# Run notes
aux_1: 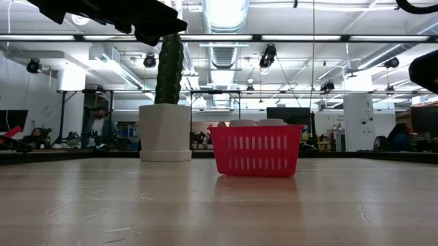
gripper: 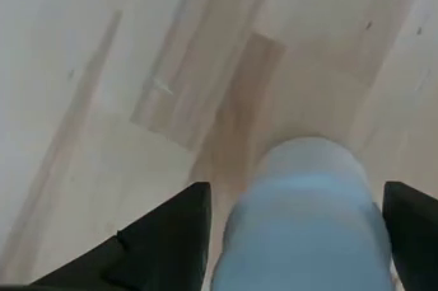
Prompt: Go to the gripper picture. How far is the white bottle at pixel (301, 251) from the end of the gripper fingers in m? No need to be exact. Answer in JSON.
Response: {"value_m": 0.03}

